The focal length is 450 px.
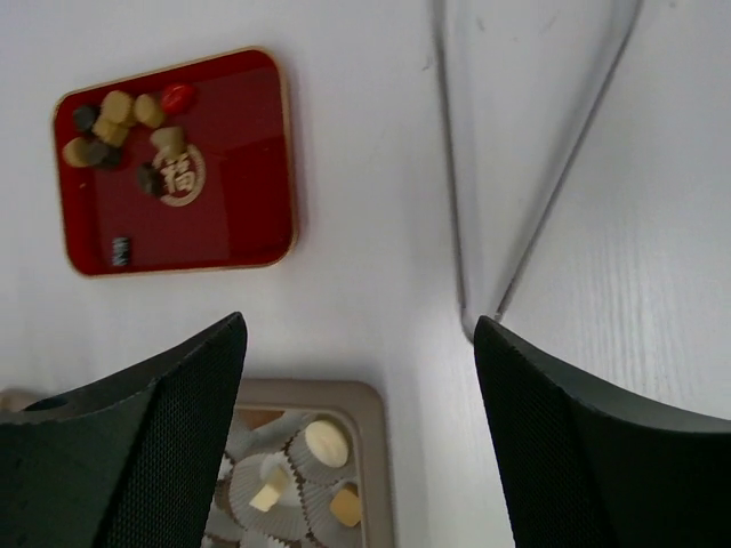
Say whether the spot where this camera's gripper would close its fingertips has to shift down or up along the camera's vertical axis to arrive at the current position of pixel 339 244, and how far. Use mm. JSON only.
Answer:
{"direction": "up", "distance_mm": 40}

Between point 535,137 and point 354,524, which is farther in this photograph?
point 354,524

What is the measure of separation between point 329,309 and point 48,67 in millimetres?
365

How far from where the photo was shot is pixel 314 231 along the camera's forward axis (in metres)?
0.351

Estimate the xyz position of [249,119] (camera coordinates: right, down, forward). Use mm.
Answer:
(-95, -125, 361)

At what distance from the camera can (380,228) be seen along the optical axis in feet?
1.097

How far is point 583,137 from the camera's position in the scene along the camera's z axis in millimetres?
288

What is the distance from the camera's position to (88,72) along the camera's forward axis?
410mm

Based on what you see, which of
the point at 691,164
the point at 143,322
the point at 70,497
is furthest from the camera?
the point at 143,322

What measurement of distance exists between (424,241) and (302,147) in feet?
0.398

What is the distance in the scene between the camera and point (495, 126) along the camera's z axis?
0.304 metres

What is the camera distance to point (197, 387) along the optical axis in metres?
0.108

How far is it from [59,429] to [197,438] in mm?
50

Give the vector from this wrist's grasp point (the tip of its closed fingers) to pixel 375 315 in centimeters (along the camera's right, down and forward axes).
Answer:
(0.9, 1.4, 19.1)

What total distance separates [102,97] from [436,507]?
44.3 cm

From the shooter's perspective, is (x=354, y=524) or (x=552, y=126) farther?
(x=354, y=524)

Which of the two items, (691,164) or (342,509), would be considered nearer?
(691,164)

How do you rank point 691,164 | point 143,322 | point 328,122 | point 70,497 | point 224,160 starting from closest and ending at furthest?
point 70,497, point 691,164, point 328,122, point 224,160, point 143,322

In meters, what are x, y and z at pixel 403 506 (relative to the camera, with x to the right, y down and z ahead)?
(0.028, 0.181, 0.345)

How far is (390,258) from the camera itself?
33.4 cm

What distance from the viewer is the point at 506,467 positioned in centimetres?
12.1

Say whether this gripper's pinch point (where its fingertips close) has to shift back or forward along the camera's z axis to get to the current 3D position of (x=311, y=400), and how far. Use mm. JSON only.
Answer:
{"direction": "forward", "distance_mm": 163}

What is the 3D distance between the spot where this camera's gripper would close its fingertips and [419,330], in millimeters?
187

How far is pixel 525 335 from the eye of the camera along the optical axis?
12.11 inches

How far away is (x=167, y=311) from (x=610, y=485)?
0.398 meters

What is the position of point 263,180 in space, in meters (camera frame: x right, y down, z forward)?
(-0.084, -0.075, 0.360)

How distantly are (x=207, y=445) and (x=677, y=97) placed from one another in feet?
1.043
